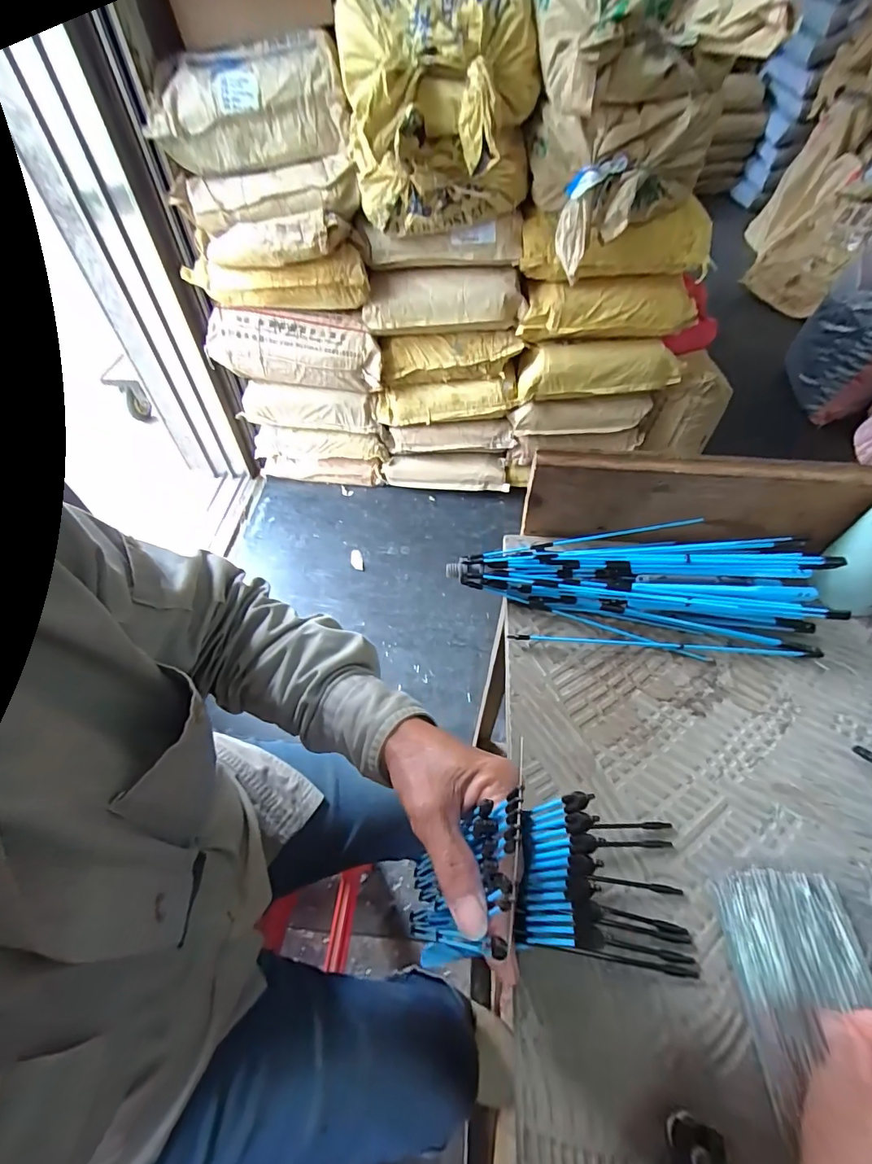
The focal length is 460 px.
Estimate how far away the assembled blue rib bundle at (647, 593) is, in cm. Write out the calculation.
Endpoints: (446, 573), (819, 593)
True span ≈ 33.0 cm
Span in the image = √((819 − 446)² + (593 − 573)²) = 374 px
Distance from the camera = focal length × true span / span in the image = 460 × 33.0 / 374 = 40.6 cm
